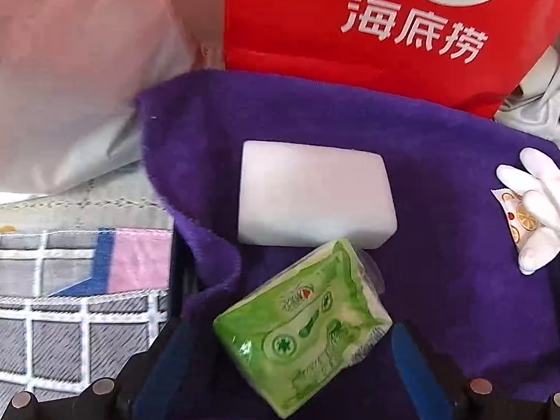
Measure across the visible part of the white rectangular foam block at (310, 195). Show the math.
True span ≈ 8.0 cm
Edges: (239, 192), (393, 199)
Span in the image = √((393 − 239)² + (199 − 192)²) = 154 px
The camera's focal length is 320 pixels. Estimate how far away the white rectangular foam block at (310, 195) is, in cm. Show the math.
Depth = focal length × true span / span in the image = 320 × 8.0 / 154 = 16.6 cm
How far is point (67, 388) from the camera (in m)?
0.125
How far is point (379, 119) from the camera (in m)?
0.196
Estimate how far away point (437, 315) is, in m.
0.172
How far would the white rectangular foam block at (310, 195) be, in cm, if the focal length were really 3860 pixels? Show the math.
Depth = focal length × true span / span in the image = 3860 × 8.0 / 154 = 200.5 cm
